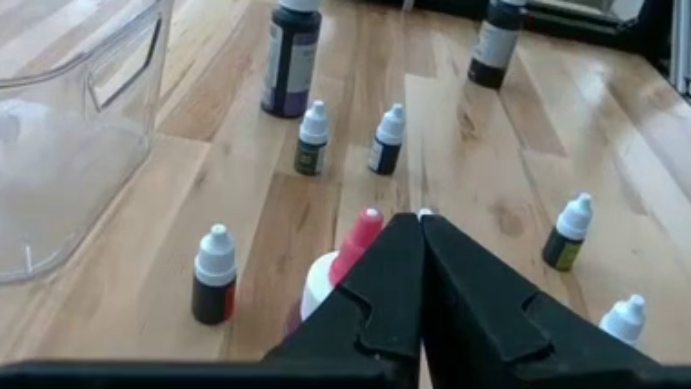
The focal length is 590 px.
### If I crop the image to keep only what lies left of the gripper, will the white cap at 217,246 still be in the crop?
yes

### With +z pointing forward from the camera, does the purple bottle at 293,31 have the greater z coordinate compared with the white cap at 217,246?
yes

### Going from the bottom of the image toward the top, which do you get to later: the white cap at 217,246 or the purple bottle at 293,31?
the purple bottle

